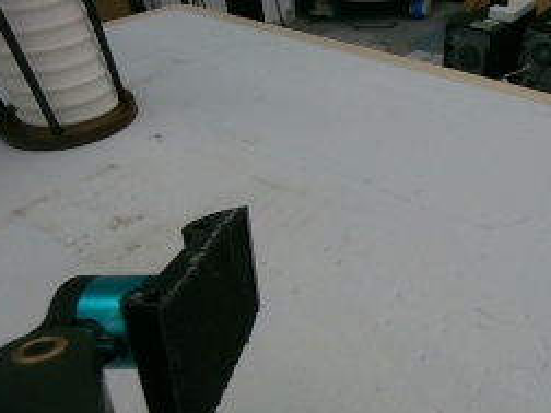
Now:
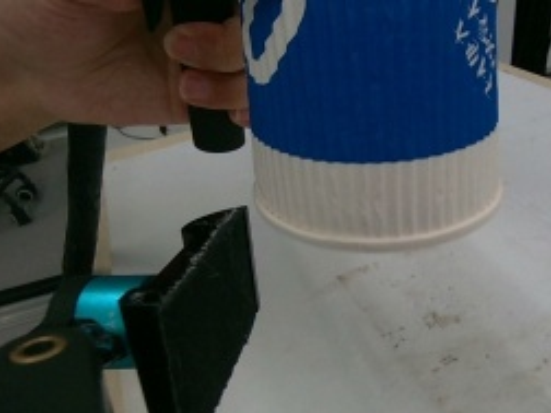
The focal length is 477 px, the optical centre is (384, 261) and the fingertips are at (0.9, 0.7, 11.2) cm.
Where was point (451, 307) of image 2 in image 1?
[135, 209]
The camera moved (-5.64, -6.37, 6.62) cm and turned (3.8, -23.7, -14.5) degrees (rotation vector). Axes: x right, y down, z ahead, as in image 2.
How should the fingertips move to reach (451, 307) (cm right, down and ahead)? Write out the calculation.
Same point in image 1: (135, 209)
Lens distortion: small
With the camera's turn undone = (135, 209) rotated by (-3.8, 23.7, 14.5) degrees = (365, 214)
Shift in y = 214 - 307 = -93 px
Pixels from centre = 214 - 261 = -47 px
Depth = (focal length * move down - pixels from centre * move ahead) / shift = (477 * (-6.37) - (-47) * 6.62) / (-93) = (-3038.49 - (-311.14)) / (-93) = -2727.35 / (-93) = 29.3 cm
Right of the camera = (x - centre x) * depth / focal length = (451 - 384) * 29.3 / 477 = 4.1 cm
Down from the camera = (y - centre y) * depth / focal length = (307 - 261) * 29.3 / 477 = 2.8 cm
Offset = (right, down, depth) - fingertips = (4.1, 2.8, 29.3) - (0.9, 0.7, 11.2) = (3.2, 2.1, 18.1) cm
Would closing now pinch that exact spot? no
